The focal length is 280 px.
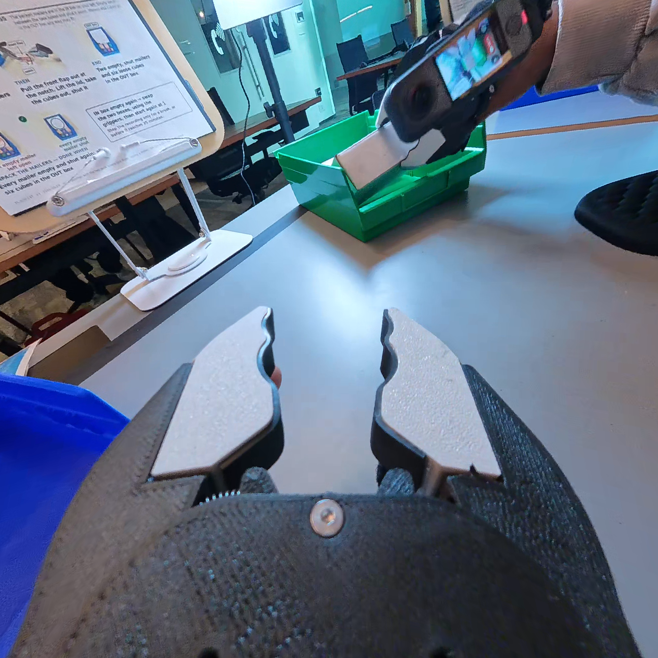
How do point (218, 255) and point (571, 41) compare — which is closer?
point (571, 41)

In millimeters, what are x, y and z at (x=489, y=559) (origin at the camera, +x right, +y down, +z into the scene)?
(26, 38, 45)

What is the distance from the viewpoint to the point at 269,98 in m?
4.594

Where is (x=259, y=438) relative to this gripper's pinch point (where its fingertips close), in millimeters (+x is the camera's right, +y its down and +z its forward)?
(-17, 36, -76)

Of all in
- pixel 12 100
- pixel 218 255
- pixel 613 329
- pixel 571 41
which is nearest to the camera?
pixel 613 329

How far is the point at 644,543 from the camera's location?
126 millimetres

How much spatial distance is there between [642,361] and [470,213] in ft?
0.838

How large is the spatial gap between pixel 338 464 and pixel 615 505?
0.477 feet

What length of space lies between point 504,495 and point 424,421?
0.071ft

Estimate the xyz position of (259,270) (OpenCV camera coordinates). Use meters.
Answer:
(-0.106, -0.088, 0.419)

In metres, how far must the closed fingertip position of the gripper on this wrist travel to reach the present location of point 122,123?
0.446

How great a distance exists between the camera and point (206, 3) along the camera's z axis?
3.459m

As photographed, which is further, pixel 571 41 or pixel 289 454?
pixel 571 41

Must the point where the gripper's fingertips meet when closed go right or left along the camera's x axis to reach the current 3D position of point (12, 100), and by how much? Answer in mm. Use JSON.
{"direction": "left", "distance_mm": 361}

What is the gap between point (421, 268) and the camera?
0.314 m

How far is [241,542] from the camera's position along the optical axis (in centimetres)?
4.7

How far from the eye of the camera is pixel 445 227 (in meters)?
0.360

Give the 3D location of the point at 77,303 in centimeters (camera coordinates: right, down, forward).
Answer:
(-177.8, -18.3, 195.5)

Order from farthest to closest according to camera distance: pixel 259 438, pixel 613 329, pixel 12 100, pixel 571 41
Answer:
pixel 12 100 → pixel 571 41 → pixel 613 329 → pixel 259 438

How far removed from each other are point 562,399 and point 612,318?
87 millimetres

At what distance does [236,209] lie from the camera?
120.52 inches

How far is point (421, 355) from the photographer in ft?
0.314

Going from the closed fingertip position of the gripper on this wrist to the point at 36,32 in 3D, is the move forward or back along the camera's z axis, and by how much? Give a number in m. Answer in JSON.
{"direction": "forward", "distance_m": 0.179}

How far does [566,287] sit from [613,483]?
0.161m

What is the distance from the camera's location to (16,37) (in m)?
0.315

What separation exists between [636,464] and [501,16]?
0.305 meters

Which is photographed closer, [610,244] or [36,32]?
[610,244]
